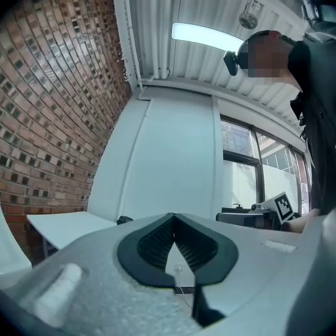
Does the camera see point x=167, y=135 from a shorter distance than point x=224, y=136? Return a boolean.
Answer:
True
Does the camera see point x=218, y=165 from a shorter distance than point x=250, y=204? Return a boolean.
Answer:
True
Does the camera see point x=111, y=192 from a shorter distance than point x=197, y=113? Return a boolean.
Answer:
True
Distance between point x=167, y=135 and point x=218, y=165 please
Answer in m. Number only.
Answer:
0.671
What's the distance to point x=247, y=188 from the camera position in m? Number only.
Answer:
1.265
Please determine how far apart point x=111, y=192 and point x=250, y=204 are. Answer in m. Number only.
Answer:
1.865
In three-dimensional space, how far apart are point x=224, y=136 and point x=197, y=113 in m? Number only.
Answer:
0.649
